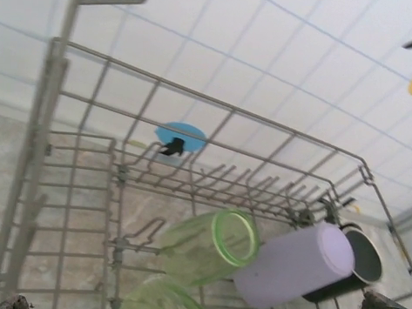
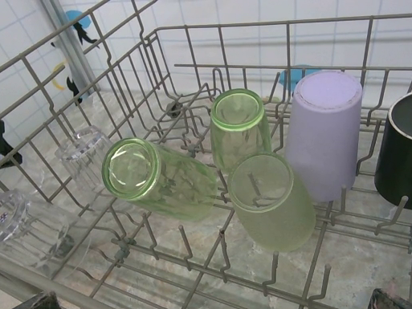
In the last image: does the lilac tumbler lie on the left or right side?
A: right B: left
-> A
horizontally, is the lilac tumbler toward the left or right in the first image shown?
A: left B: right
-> B
